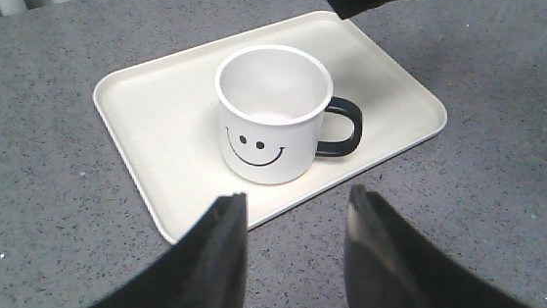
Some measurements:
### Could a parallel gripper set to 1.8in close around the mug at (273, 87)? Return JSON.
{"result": false}

